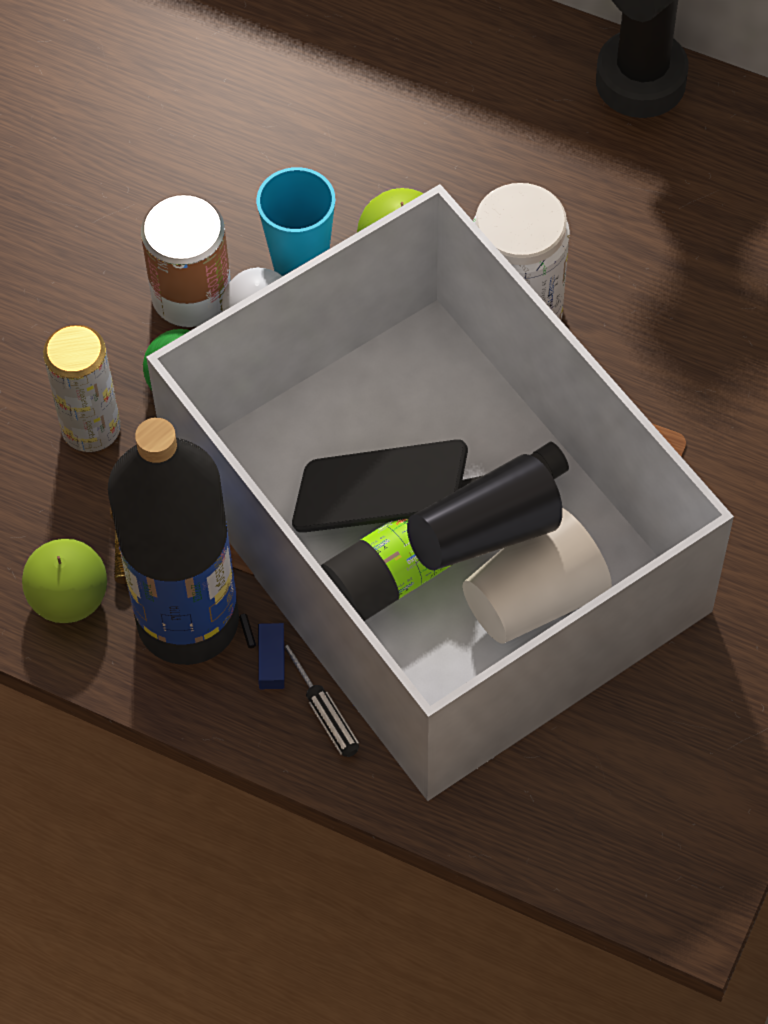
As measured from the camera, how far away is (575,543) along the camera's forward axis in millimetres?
2148

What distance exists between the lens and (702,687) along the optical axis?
7.154 feet

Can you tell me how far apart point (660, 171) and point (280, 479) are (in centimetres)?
48.3

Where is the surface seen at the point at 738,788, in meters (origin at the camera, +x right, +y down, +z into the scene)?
(0.293, 0.228, 2.136)

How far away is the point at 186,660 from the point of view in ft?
7.181

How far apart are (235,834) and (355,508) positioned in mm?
864

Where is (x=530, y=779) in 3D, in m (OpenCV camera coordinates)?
(0.121, 0.221, 2.142)

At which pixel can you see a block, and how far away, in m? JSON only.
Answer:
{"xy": [271, 656], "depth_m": 2.178}

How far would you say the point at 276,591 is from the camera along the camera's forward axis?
2.195m

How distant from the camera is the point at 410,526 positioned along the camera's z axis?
6.903 feet

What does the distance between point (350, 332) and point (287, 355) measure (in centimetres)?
7.1

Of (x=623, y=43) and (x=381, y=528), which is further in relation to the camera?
(x=623, y=43)

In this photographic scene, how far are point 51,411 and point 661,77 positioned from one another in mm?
658

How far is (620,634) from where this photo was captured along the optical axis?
211.4 cm

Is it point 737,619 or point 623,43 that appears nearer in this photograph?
point 737,619

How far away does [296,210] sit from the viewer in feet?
7.720

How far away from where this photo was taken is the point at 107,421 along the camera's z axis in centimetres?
226.3

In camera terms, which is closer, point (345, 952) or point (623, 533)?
point (623, 533)
